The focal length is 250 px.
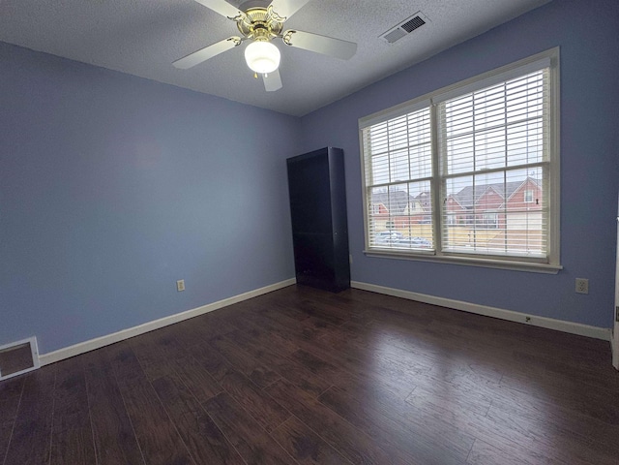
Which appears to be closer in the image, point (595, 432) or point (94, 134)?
point (595, 432)

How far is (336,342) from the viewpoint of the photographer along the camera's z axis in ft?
6.97

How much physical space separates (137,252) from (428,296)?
10.2ft

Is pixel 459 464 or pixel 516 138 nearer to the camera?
pixel 459 464

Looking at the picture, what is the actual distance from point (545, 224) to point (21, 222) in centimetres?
422

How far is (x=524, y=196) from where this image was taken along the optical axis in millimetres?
2148

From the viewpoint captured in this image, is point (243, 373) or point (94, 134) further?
point (94, 134)

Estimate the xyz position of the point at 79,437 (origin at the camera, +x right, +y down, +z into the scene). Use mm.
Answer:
(-1236, 1100, 1356)

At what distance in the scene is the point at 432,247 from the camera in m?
2.74

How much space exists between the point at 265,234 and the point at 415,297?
2096mm

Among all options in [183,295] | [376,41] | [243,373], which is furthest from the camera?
[183,295]

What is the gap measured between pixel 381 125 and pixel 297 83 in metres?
1.10

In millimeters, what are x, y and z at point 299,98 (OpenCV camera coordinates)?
(-133, -1748, 3291)

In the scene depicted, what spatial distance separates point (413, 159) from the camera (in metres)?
2.81

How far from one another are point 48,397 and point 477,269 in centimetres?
355

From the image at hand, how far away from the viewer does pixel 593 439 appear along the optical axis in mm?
1135

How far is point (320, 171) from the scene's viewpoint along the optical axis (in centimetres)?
339

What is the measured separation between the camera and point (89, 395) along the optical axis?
169 cm

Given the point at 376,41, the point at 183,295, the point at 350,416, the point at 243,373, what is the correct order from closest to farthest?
the point at 350,416
the point at 243,373
the point at 376,41
the point at 183,295

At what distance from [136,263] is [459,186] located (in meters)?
3.31

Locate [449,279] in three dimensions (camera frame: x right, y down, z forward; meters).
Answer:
(1.46, 0.49, 2.64)

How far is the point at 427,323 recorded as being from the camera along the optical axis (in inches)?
92.7

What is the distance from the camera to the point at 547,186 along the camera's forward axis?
2041 mm
